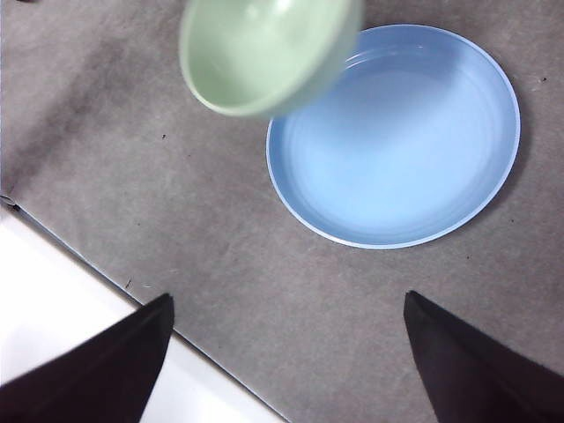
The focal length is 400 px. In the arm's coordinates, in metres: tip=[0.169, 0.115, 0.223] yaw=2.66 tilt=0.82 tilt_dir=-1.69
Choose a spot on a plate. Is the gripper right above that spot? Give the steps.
Plate: pixel (405, 142)
Where the gripper would land: (383, 344)
Gap right in the picture ~ 0.033 m
Gap up in the picture ~ 0.161 m
Picture right, in the arm's axes = (cos(yaw), sin(yaw)) = (cos(2.66), sin(2.66)) = (-0.886, 0.463)
Picture up, in the arm's axes = (-sin(yaw), cos(yaw)) = (-0.463, -0.886)
Move = gap right * picture right + gap up * picture up = 0.033 * (-0.886, 0.463) + 0.161 * (-0.463, -0.886) = (-0.104, -0.127) m
Goal = tip + move = (0.169, 0.115) + (-0.104, -0.127) = (0.065, -0.012) m
Distance to move = sqrt((-0.104)**2 + (-0.127)**2) = 0.164 m
Lined up (within 0.02 m)? 0.164 >= 0.02, so no
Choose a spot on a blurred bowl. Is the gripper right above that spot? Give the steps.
Blurred bowl: pixel (260, 53)
Where the gripper would land: (383, 344)
Gap right in the picture ~ -0.076 m
Gap up in the picture ~ 0.237 m
Picture right, in the arm's axes = (cos(yaw), sin(yaw)) = (cos(2.66), sin(2.66)) = (-0.886, 0.463)
Picture up, in the arm's axes = (-sin(yaw), cos(yaw)) = (-0.463, -0.886)
Move = gap right * picture right + gap up * picture up = -0.076 * (-0.886, 0.463) + 0.237 * (-0.463, -0.886) = (-0.042, -0.245) m
Goal = tip + move = (0.169, 0.115) + (-0.042, -0.245) = (0.127, -0.130) m
Distance to move = sqrt((-0.042)**2 + (-0.245)**2) = 0.249 m
Lined up (within 0.02 m)? 0.249 >= 0.02, so no
